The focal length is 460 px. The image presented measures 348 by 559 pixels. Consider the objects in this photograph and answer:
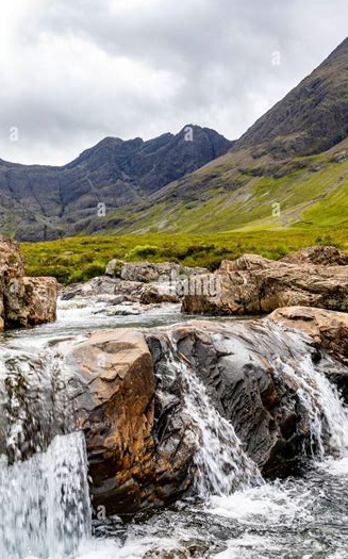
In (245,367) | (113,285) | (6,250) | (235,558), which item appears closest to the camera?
(235,558)

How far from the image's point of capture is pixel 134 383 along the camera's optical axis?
13006 mm

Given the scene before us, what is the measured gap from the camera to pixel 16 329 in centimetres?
2915

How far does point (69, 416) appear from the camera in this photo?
1186cm

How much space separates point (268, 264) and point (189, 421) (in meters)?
24.9

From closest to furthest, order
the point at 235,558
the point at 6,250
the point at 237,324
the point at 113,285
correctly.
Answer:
the point at 235,558, the point at 237,324, the point at 6,250, the point at 113,285

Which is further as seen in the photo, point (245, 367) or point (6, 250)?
point (6, 250)

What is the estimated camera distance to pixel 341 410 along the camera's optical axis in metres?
18.5

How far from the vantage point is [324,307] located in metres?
29.1

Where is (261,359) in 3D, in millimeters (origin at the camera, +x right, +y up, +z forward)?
(3337, -3063, 17153)

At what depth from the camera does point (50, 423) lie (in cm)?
1163

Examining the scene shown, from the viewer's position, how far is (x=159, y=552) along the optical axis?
32.9 feet

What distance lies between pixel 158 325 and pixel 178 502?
18.2 metres

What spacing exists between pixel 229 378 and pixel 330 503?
5.22 metres

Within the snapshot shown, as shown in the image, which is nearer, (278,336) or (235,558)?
(235,558)

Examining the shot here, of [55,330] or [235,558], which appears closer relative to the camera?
[235,558]

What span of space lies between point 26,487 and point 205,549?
4.51 meters

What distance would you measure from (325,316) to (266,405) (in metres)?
7.78

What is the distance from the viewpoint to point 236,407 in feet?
51.1

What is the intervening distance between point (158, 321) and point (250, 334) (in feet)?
51.1

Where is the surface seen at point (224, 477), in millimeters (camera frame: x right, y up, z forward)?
(1541, -6108, 13615)

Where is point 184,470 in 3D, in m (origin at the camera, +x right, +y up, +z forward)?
(0.31, -5.60, 13.02)

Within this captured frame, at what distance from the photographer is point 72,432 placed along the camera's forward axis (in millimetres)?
11706
